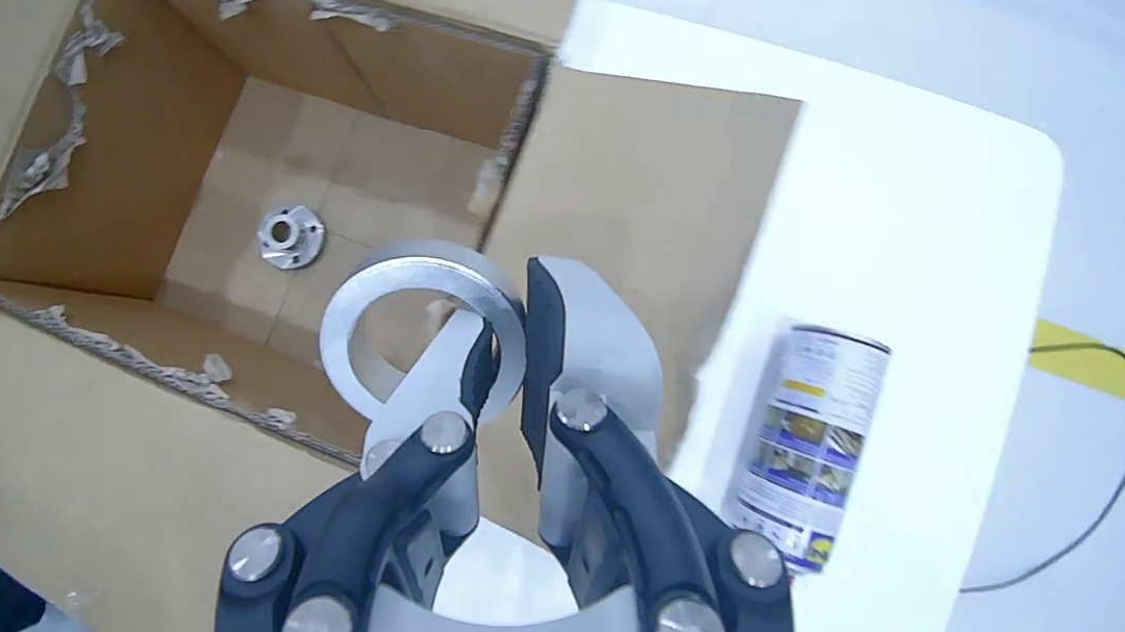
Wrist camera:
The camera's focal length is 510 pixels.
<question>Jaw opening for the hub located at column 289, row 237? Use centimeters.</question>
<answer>Probably around 5.6 cm.</answer>
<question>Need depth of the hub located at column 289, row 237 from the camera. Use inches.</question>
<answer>The depth is 16.6 in.</answer>
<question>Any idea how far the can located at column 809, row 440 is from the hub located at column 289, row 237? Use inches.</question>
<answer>~16.5 in</answer>
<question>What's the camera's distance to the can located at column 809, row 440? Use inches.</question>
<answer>About 13.1 in.</answer>
